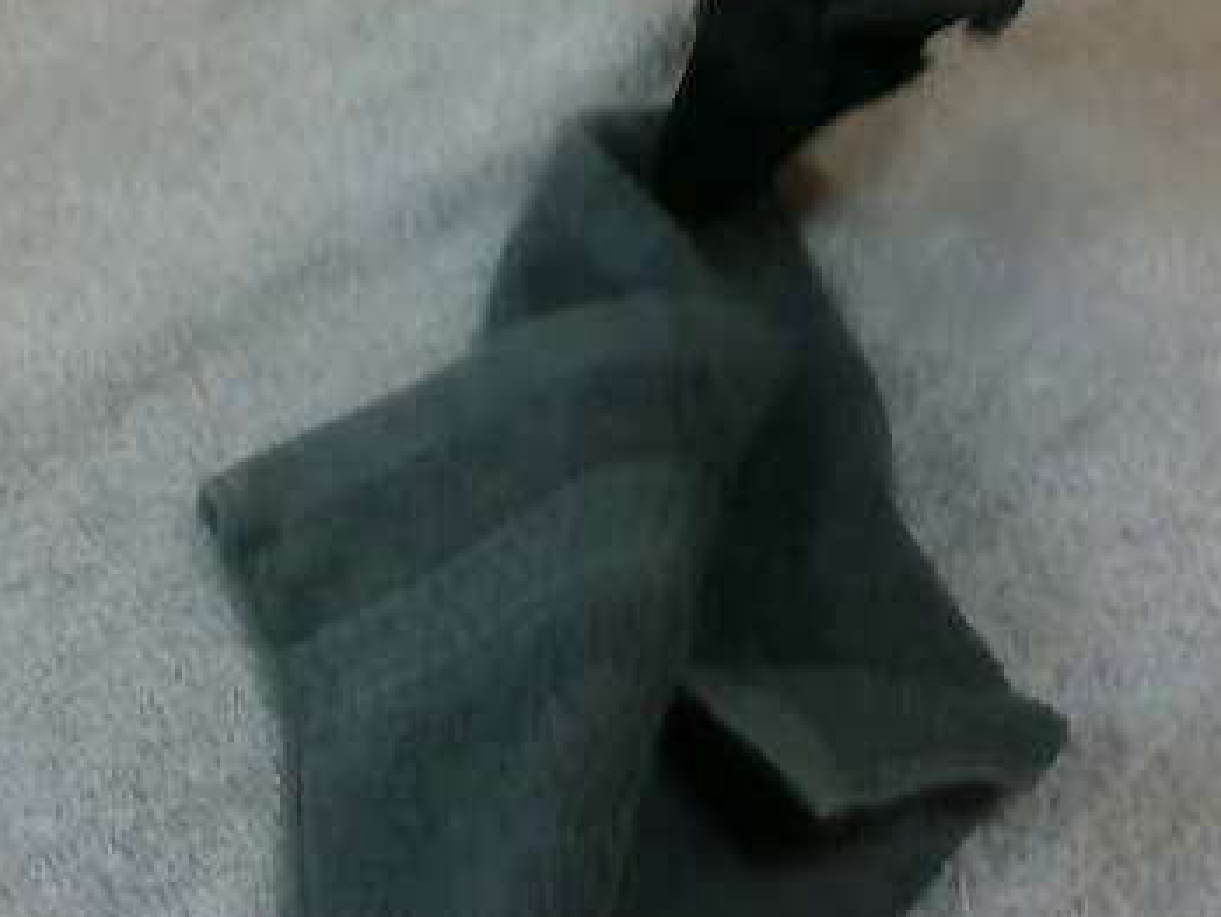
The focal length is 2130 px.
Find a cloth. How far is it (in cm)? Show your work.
Pixel: (627, 516)
Opposite edges: (287, 811), (1038, 772)
Apparent size = sqrt((1038 - 287)**2 + (811 - 772)**2) = 752 px
Real size ~ 14.6 cm
Distance from the camera = focal length * real size / apparent size = 2130 * 14.6 / 752 = 41.4 cm
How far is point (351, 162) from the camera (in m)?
0.47
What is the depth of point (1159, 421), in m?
0.47
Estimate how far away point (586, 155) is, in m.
0.48
